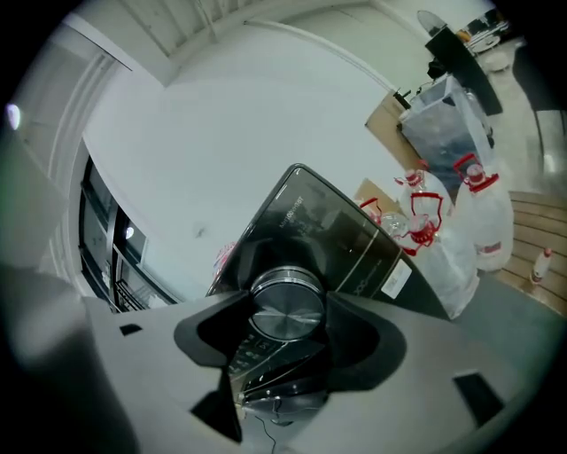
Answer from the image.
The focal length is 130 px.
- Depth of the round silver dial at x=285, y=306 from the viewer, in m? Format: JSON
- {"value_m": 0.090}
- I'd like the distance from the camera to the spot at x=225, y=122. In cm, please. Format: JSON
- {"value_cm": 72.3}
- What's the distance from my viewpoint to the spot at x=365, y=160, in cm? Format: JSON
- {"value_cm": 80.2}
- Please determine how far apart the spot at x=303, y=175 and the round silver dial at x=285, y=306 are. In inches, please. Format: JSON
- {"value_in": 4.0}
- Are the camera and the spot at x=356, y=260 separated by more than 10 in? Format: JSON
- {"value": false}
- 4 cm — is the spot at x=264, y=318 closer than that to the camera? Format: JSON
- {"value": false}
